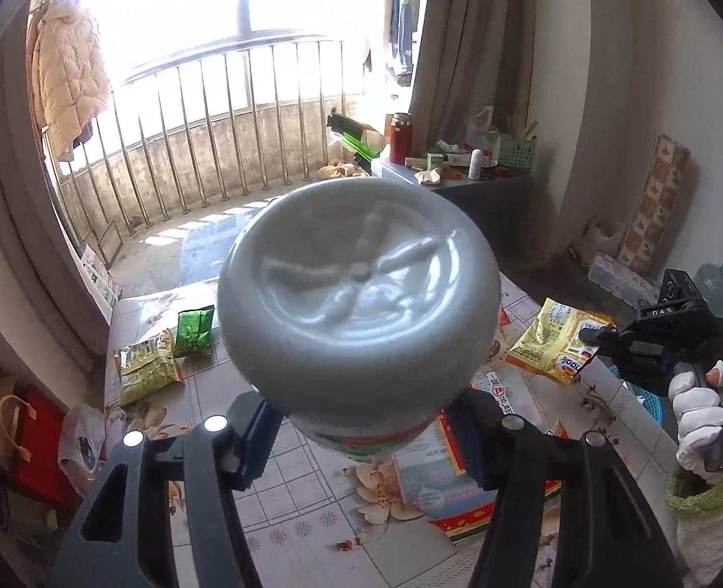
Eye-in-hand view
Query: What's the range from the camera to the point at (473, 516)? Measure in inches.
Result: The distance between the lens and the point at (473, 516) is 7.6 inches.
Query: What's the range from the camera to the point at (408, 134)? Measure in inches.
Result: The distance between the lens and the point at (408, 134) is 37.5 inches.
Query: What's the range from the camera to the point at (285, 146)? Measure in inches.
Result: The distance between the lens and the point at (285, 146) is 70.6 inches.
Query: What's the range from the camera to the point at (415, 127)? Measure in inches.
Result: The distance between the lens and the point at (415, 127) is 39.0 inches.
Query: What's the range from the camera to the point at (593, 273)? Measure in inches.
Result: The distance between the lens and the point at (593, 273) is 43.5 inches.
Query: What's the range from the camera to the point at (231, 135)? Measure in inches.
Result: The distance between the lens and the point at (231, 135) is 62.0 inches.
Query: Estimate depth: the point at (167, 184). Measure in inches.
Result: The distance from the camera to the point at (167, 184) is 61.2 inches.
Query: The point at (285, 146) is how far from the point at (593, 273)? Measure in inches.
Result: The direct distance between the point at (593, 273) and the point at (285, 146) works out to 77.2 inches.
